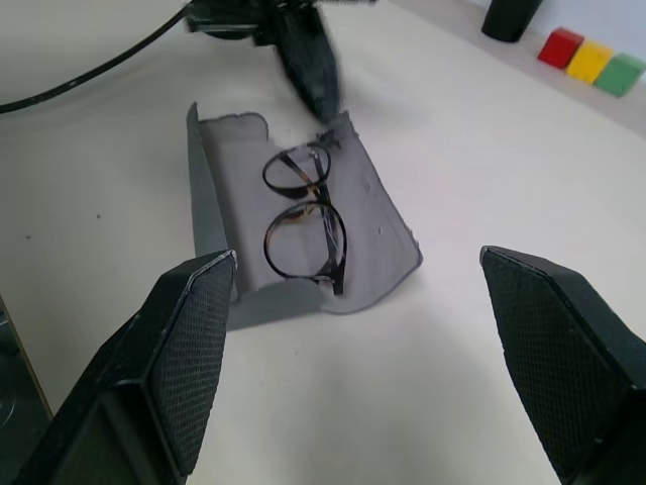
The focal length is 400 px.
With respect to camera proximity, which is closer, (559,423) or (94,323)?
(559,423)

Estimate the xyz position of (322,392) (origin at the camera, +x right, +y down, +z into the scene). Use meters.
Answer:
(0.002, 0.071, 0.190)

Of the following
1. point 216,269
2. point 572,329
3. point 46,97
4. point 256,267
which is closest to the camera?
point 572,329

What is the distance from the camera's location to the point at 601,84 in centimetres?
54.2

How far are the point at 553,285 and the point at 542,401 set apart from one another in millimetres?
22

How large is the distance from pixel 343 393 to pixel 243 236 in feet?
0.370

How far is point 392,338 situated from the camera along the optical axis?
0.705 ft

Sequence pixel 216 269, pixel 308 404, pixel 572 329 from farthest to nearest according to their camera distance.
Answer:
pixel 308 404
pixel 216 269
pixel 572 329

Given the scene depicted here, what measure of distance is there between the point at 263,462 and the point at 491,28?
0.661 metres

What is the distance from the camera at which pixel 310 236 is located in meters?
0.260

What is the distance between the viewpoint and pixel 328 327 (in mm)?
216

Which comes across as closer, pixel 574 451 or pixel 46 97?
pixel 574 451

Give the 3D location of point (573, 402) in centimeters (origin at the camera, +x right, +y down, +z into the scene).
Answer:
(4.2, 2.7, 6.6)

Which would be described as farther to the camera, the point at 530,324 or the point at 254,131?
the point at 254,131

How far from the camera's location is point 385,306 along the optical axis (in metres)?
0.229

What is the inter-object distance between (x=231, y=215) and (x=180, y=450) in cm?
20.3

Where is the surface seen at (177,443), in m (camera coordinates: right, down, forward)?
(-0.023, 0.033, 0.065)

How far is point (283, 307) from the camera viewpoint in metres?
0.220

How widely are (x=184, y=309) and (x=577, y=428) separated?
0.225 feet

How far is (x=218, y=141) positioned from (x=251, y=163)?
3.3cm

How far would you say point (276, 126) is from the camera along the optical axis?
13.06 inches

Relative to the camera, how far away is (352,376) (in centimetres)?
19.8

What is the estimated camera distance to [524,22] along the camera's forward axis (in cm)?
59.4
